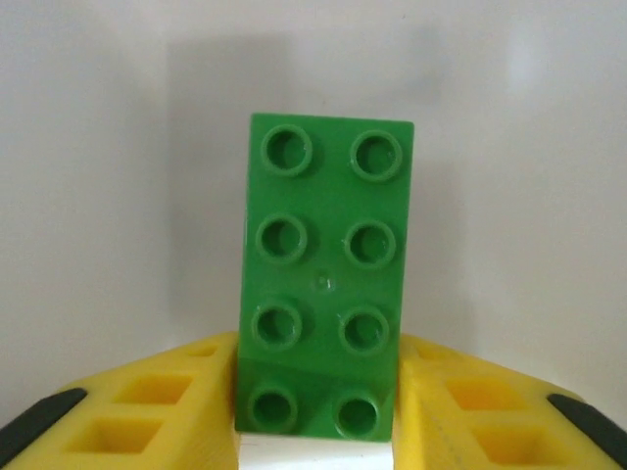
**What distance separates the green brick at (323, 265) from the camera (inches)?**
3.1 in

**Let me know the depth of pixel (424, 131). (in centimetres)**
12.6 cm

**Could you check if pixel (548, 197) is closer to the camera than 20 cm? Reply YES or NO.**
YES

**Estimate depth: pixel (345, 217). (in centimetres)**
7.8 cm

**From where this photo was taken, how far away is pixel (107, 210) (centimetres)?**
12.6 cm

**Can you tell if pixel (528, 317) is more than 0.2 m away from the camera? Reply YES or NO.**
NO

